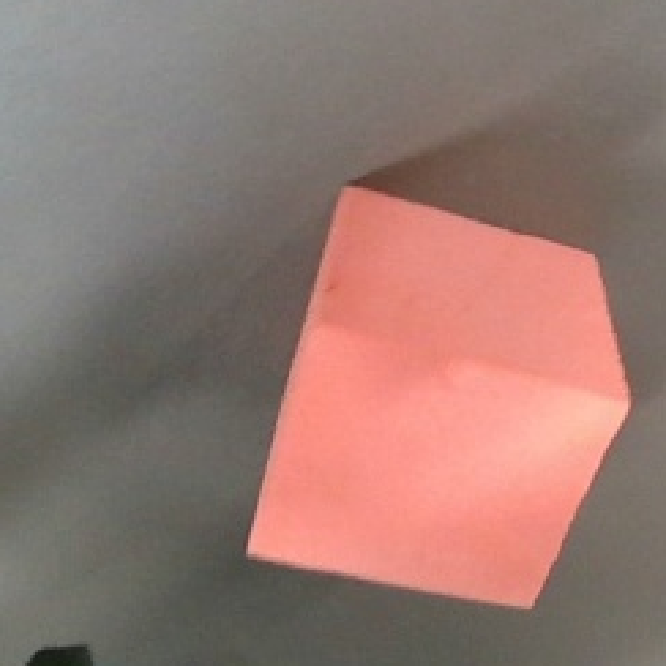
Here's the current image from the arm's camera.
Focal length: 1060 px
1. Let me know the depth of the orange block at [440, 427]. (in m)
0.183
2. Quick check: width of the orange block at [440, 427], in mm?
57
